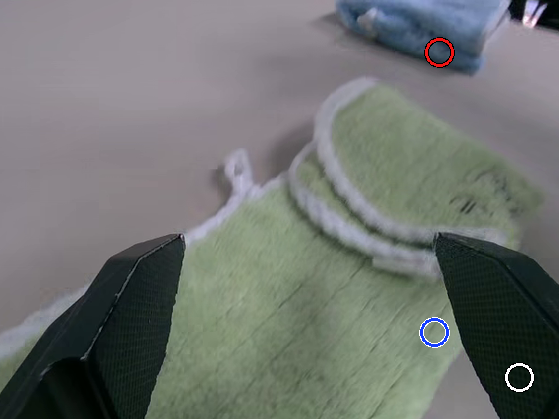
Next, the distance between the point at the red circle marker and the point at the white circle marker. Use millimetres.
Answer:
My estimate is 361 millimeters.
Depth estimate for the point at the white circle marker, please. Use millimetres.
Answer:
Somewhere near 66 millimeters.
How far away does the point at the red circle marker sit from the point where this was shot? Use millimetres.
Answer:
That's 356 millimeters.
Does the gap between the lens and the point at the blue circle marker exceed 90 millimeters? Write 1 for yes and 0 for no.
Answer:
1
